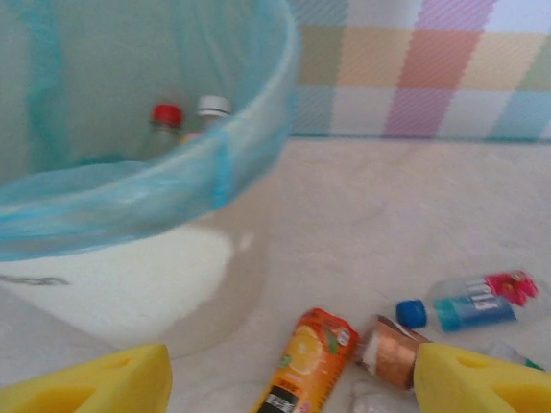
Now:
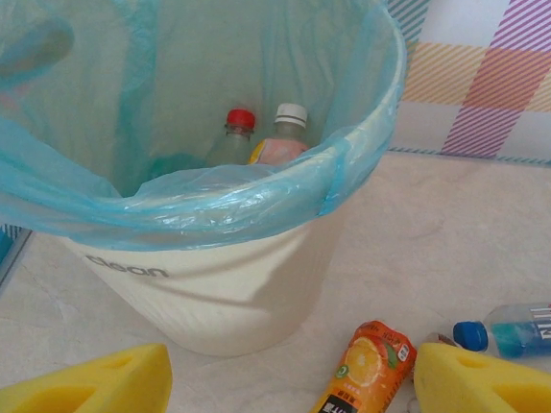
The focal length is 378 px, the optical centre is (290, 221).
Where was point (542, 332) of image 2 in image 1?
[477, 304]
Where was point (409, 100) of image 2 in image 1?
[344, 85]
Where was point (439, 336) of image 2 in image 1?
[379, 318]
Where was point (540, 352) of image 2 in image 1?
[478, 323]
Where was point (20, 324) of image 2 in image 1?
out of view
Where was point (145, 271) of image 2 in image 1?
[41, 281]
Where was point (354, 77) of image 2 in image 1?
[261, 64]
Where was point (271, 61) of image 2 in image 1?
[188, 53]
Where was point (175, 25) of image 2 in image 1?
[79, 19]
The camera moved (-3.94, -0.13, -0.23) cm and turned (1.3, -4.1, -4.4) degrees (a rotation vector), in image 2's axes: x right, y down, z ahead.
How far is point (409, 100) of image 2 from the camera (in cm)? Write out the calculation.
Match in image 1: (344, 85)
Lens distortion: small
With the camera's turn undone = (344, 85) rotated by (-1.3, 4.1, 4.4) degrees = (381, 98)
Disparity in x = 381 - 409 = -28 px
Pixels from centre = 381 - 290 = 91 px
Depth = (focal length × move right - pixels from centre × move ahead) / disparity = (378 × (-3.94) - 91 × (-0.23)) / (-28) = (-1489.32 - (-20.93)) / (-28) = -1468.39 / (-28) = 52.4 cm
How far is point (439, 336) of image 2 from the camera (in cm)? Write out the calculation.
Match in image 1: (379, 318)
Lens distortion: small
With the camera's turn undone = (379, 318) rotated by (-1.3, 4.1, 4.4) degrees = (400, 337)
Disparity in x = 400 - 439 = -39 px
Pixels from centre = 400 - 290 = 110 px
Depth = (focal length × move right - pixels from centre × move ahead) / disparity = (378 × (-3.94) - 110 × (-0.23)) / (-39) = (-1489.32 - (-25.3)) / (-39) = -1464.02 / (-39) = 37.5 cm
